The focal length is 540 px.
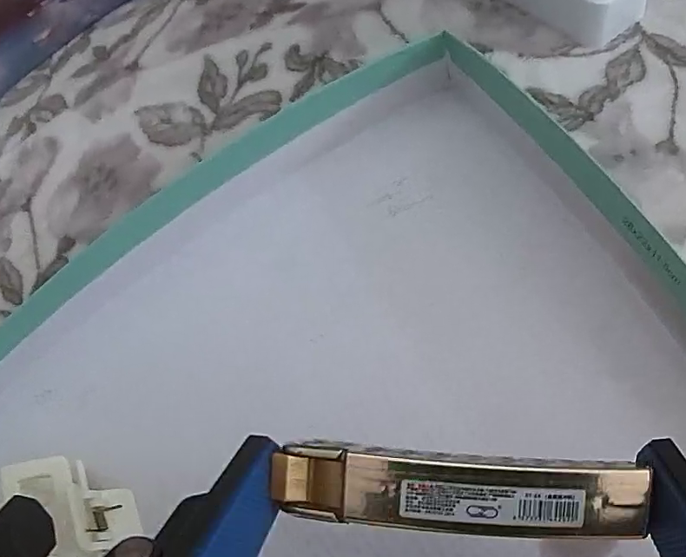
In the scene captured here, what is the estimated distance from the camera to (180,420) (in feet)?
0.605

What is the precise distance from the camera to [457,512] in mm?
95

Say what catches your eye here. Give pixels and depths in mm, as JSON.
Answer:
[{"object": "gold bar-shaped barrette", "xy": [462, 495], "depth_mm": 95}, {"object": "tray floor", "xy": [445, 311], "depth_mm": 173}]

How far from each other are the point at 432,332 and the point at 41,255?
0.205 m

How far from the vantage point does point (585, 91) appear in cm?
19.9

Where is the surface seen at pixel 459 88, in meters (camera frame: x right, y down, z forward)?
(0.045, -0.077, 0.202)

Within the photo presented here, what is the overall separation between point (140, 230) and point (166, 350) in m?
0.047

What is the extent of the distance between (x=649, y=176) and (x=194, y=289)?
18.1cm

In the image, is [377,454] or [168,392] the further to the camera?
[168,392]

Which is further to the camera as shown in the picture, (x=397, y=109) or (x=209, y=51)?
(x=209, y=51)

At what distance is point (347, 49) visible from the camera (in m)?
0.241

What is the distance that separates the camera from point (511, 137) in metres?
0.188

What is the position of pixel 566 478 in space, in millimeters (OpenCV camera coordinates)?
(42, 39, 91)

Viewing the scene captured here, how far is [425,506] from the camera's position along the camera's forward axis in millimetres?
97

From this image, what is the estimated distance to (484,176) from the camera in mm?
190

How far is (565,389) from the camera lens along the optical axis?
0.152m

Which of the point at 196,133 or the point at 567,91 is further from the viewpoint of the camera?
the point at 196,133

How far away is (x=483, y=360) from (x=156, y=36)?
0.275 metres
